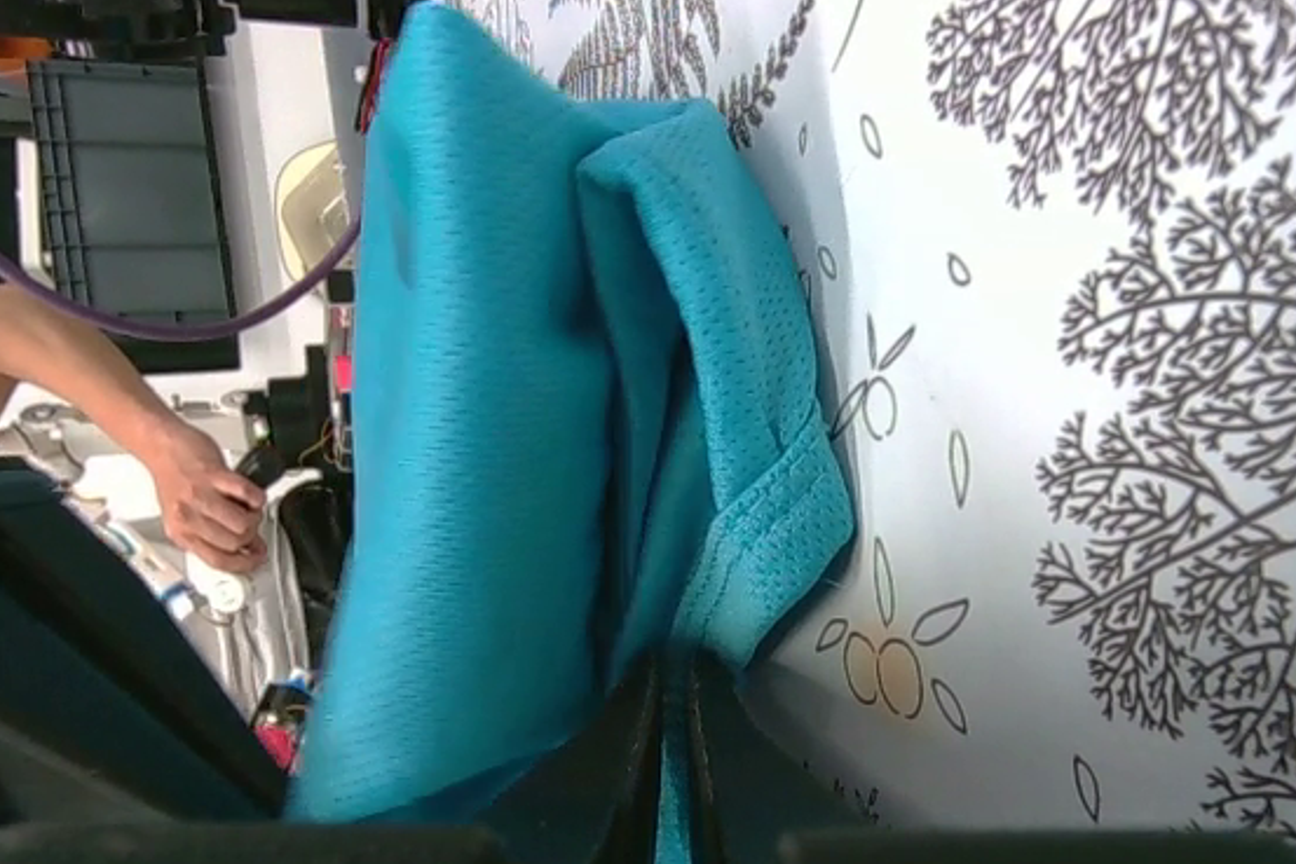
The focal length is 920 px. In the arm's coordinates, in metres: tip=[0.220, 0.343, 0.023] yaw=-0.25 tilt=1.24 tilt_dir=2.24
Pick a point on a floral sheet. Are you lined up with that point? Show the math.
Floral sheet: at (1104, 221)
Where the gripper would land if lowered vertically: (672, 671)
Error right in the picture: about 0.071 m
Error up in the picture: about 0.063 m
Picture right, in the arm's axes = (cos(yaw), sin(yaw)) = (cos(-0.25), sin(-0.25)) = (0.969, -0.247)
Picture up, in the arm's axes = (-sin(yaw), cos(yaw)) = (0.247, 0.969)
Move = error right * picture right + error up * picture up = 0.071 * (0.969, -0.247) + 0.063 * (0.247, 0.969) = (0.084, 0.044) m
Goal = tip + move = (0.220, 0.343) + (0.084, 0.044) = (0.304, 0.387) m
Length of the move = sqrt(0.084^2 + 0.044^2) = 0.095 m
Lined up (within 0.02 m)? 0.095 >= 0.02, so no
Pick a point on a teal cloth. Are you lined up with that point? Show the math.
Teal cloth: at (598, 474)
Where the gripper would land if lowered vertically: (672, 671)
Error right in the picture: about 0.015 m (measured parallel to the ground, though from here the point appears left of the landing spot)
Error up in the picture: about 0.036 m
Picture right, in the arm's axes = (cos(yaw), sin(yaw)) = (cos(-0.25), sin(-0.25)) = (0.969, -0.247)
Picture up, in the arm's axes = (-sin(yaw), cos(yaw)) = (0.247, 0.969)
Move = error right * picture right + error up * picture up = 0.015 * (0.969, -0.247) + 0.036 * (0.247, 0.969) = (0.023, 0.031) m
Goal = tip + move = (0.220, 0.343) + (0.023, 0.031) = (0.243, 0.374) m
Length of the move = sqrt(0.023^2 + 0.031^2) = 0.039 m
Lined up (within 0.02 m)? 0.039 >= 0.02, so no
